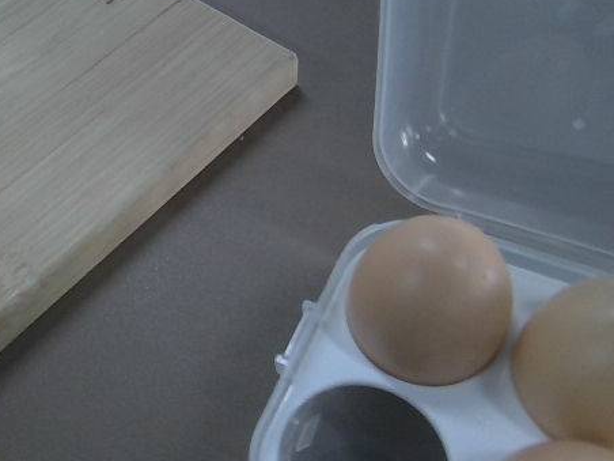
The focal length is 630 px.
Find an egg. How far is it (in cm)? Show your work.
Position in the image: (429, 301)
Opposite edges: (429, 215), (429, 384)
Size in pixels = 384 - 215 = 169 px
Physical size ≈ 4.5 cm
Depth = focal length * physical size / size in pixels = 630 * 4.5 / 169 = 16.8 cm
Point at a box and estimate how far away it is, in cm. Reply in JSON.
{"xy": [571, 212], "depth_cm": 23.0}
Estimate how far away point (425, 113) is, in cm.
26.1
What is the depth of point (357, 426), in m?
0.190
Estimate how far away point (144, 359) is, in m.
0.214
